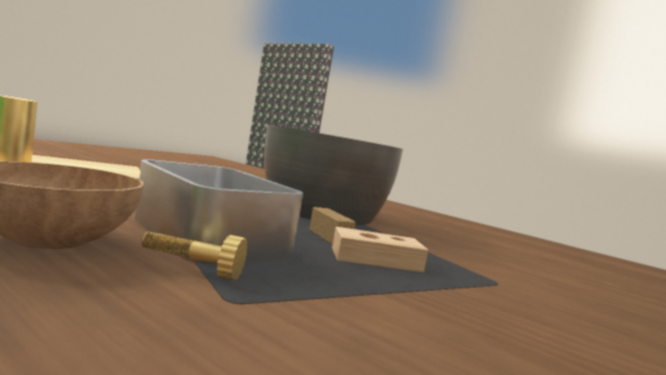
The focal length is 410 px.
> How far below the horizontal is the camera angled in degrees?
6
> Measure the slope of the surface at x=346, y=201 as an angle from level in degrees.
71
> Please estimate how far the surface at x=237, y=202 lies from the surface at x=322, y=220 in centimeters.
12.7
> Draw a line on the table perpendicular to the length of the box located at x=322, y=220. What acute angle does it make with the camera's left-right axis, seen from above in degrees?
29
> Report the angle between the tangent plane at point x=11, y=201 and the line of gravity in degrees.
9
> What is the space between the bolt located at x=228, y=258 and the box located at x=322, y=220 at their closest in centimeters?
11.5
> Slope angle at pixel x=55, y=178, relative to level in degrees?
79
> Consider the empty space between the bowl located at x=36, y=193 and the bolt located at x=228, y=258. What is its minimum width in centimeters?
1.8
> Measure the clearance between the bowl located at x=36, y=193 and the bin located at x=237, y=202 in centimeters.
1.4
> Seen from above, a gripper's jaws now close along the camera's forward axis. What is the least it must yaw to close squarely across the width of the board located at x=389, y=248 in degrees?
7
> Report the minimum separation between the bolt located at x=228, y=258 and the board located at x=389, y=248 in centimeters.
8.4
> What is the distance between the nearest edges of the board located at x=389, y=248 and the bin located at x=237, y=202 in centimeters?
3.4
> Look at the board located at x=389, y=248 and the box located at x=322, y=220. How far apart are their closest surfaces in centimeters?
0.5
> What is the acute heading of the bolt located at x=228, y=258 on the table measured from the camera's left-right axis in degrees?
6
